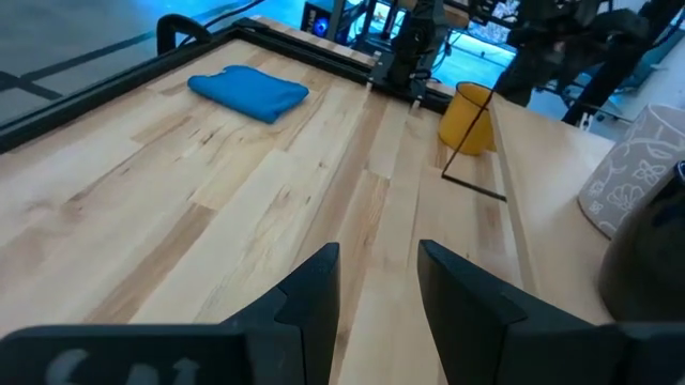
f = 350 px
Depth estimate for the spot at pixel 375,215, please. Give it in mm.

about 453 millimetres

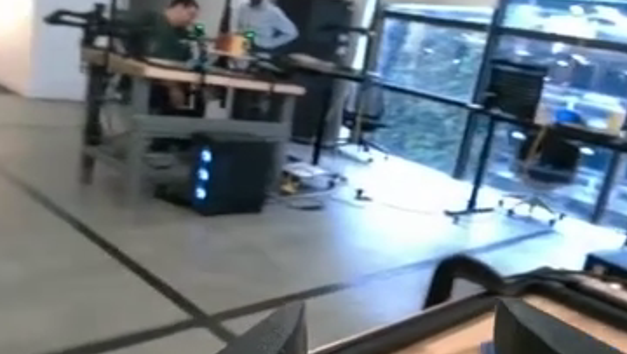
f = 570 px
Depth estimate for the spot at pixel 492,311, please. Give it in mm.

about 680 millimetres

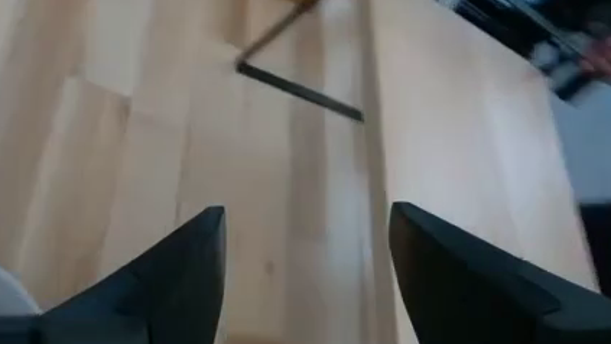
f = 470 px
Depth estimate for the spot at pixel 301,284, please. Give it in mm.

about 361 millimetres

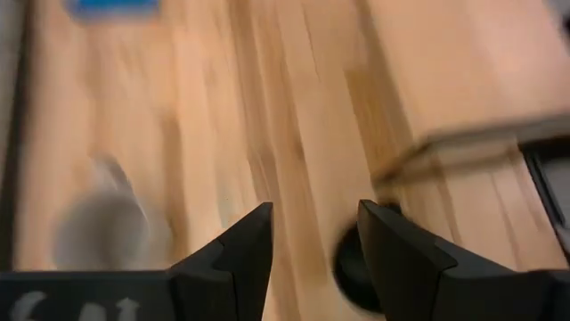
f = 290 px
Depth estimate for the spot at pixel 530,296, please. Give it in mm.

about 38 millimetres

